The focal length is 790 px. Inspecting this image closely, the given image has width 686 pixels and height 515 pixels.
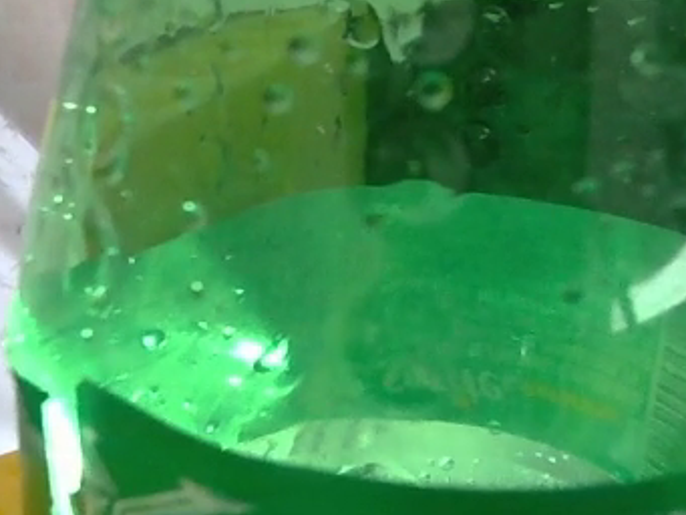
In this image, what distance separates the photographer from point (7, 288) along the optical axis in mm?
562

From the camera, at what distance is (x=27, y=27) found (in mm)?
687

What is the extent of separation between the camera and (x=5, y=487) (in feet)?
0.263

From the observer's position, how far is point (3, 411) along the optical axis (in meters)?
0.507

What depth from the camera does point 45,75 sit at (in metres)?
0.703
